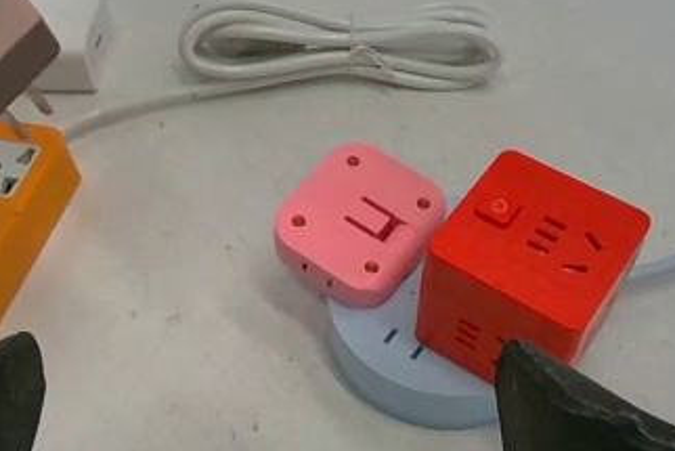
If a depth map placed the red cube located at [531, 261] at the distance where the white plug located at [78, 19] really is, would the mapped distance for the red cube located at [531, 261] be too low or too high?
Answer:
too high
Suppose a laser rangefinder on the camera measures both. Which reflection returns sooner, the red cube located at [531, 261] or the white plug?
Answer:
the red cube
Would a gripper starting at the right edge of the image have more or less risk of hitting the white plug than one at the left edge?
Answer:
less
